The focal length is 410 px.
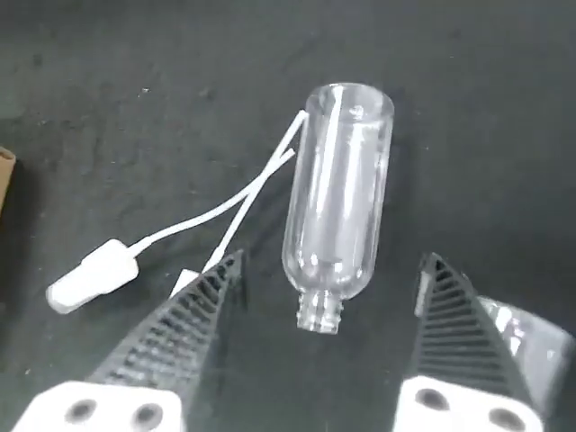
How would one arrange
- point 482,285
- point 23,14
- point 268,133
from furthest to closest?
point 23,14 → point 268,133 → point 482,285

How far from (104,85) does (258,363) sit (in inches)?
8.37

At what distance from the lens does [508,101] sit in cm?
23.0

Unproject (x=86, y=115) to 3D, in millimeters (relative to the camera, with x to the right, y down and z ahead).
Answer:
(-134, -66, 282)

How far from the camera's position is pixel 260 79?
0.263 m

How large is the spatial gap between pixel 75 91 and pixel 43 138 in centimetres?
3.9

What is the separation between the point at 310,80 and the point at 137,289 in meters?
0.165

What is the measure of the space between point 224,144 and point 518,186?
0.169 metres

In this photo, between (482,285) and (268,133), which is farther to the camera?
(268,133)

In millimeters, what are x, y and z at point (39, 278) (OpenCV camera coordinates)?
(-151, 41, 255)

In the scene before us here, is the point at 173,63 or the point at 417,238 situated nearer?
the point at 417,238

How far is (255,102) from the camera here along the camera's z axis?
0.260m

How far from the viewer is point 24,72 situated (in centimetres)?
30.3

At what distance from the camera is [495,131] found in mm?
227

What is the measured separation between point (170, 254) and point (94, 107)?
0.122 meters

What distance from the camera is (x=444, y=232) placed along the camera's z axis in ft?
0.714

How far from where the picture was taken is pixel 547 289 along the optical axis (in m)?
0.202

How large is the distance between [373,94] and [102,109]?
18.3 cm

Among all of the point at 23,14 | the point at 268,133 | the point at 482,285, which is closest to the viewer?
the point at 482,285

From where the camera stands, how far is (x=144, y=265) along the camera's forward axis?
0.802 ft

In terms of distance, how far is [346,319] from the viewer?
0.215 metres

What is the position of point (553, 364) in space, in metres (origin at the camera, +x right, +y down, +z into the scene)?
(0.102, 0.057, 0.153)

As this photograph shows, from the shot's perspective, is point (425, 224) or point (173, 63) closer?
point (425, 224)
